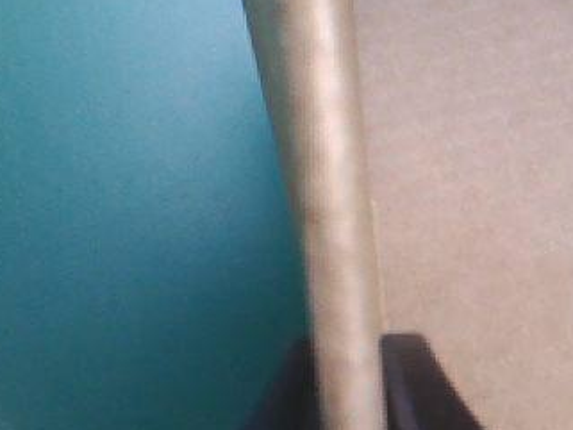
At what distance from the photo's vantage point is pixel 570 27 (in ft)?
0.519

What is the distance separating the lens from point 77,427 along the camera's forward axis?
25.1 cm

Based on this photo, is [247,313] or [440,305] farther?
[247,313]

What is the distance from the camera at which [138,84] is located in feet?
0.831

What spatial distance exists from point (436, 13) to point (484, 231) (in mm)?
42

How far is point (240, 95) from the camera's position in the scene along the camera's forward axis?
0.254 m

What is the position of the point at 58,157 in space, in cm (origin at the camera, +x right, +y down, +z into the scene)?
(-6.3, -1.6, 25.2)

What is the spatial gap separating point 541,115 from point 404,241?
0.035 metres

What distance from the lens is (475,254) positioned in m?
0.164

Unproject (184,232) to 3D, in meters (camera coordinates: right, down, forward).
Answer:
(-0.029, 0.005, 0.253)

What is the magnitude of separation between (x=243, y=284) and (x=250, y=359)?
21mm

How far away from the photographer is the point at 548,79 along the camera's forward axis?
0.160m

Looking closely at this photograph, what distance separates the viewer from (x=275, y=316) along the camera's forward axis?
25.3cm

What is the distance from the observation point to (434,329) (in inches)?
6.56

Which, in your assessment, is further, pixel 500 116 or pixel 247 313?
pixel 247 313

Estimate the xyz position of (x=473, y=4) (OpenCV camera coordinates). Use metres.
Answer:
(0.034, -0.038, 0.157)

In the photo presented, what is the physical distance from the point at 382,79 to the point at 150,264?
0.115 metres

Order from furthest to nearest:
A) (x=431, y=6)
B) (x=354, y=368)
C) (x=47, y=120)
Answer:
(x=47, y=120)
(x=431, y=6)
(x=354, y=368)

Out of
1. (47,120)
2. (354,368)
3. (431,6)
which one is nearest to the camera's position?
(354,368)

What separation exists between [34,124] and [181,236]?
5.1cm

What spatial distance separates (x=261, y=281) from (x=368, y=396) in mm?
168

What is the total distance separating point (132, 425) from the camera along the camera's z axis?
0.252 meters

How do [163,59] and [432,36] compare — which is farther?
[163,59]
